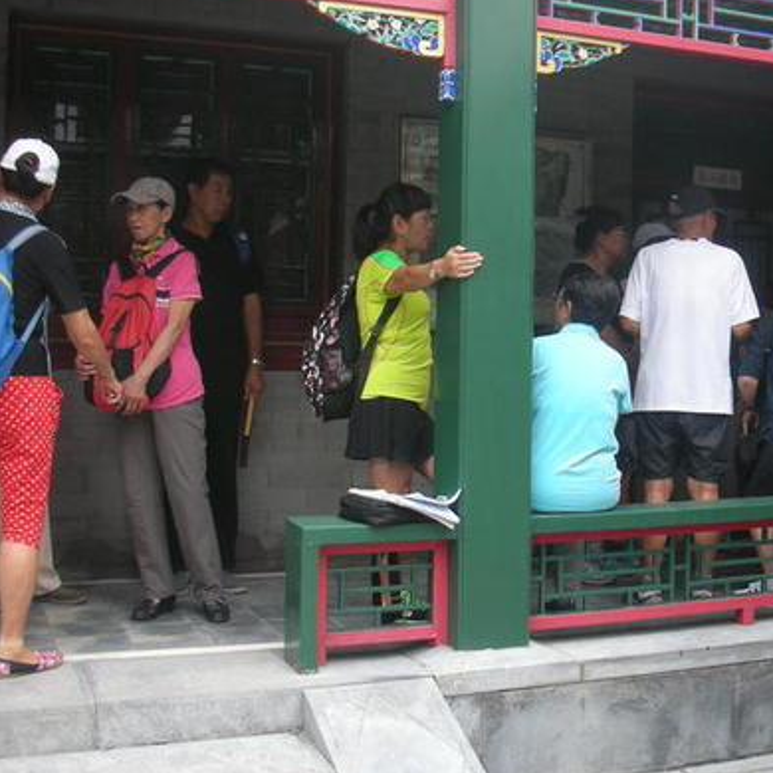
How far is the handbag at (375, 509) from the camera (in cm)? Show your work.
Opposite edges: (338, 501), (422, 522)
Actual size parallel to the image plane ≈ 28.4 cm
Size in the image = √((422 − 338)² + (522 − 501)²) = 87 px
Focal length ≈ 1200 px
Depth = focal length × actual size ÷ size in the image = 1200 × 28.4 ÷ 87 = 391.7 cm
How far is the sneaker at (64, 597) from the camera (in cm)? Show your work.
Opposite edges: (35, 595), (87, 599)
Actual size parallel to the image plane ≈ 20.1 cm
Size in the image = √((87 − 35)² + (599 − 595)²) = 52 px
Depth = focal length × actual size ÷ size in the image = 1200 × 20.1 ÷ 52 = 463.8 cm
